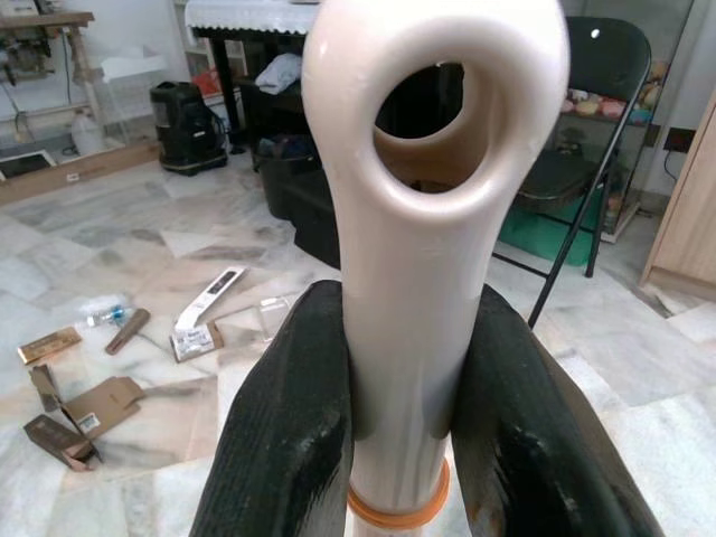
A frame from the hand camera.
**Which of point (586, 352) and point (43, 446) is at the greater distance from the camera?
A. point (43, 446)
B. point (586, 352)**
B

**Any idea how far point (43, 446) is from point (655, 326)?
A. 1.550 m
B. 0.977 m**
A

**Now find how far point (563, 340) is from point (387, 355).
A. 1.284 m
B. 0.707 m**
A

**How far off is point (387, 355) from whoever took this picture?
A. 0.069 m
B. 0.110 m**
A

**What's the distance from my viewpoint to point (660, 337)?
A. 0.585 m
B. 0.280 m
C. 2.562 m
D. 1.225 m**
D

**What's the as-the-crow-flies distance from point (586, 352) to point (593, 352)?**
0.017 m

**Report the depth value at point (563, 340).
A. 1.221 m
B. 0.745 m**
A

